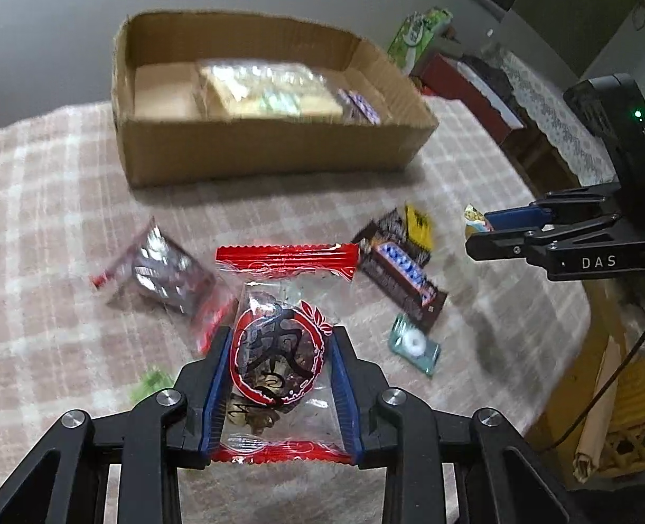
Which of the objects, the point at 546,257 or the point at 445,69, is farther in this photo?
the point at 445,69

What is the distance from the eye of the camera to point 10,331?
4.67 inches

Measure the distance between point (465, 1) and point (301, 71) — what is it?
950 millimetres

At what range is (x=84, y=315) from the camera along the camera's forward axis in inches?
5.73

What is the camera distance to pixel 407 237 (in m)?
0.25

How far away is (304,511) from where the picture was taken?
14.4 cm

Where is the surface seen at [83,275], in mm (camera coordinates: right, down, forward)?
(-140, 9, 154)

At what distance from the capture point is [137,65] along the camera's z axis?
0.766 feet

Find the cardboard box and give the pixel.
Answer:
(271,148)

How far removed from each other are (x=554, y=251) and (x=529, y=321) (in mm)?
186

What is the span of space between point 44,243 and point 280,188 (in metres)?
0.17

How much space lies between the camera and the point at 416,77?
833 millimetres

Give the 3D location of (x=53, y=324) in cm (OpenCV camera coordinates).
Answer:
(-14.9, 3.7, 13.4)

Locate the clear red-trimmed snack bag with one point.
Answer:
[281, 350]

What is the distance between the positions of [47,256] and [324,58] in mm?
342

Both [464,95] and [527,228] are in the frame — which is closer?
[527,228]

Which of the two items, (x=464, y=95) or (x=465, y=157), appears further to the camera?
(x=464, y=95)

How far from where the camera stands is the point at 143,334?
0.16 m

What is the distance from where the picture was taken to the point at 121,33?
17.1 cm
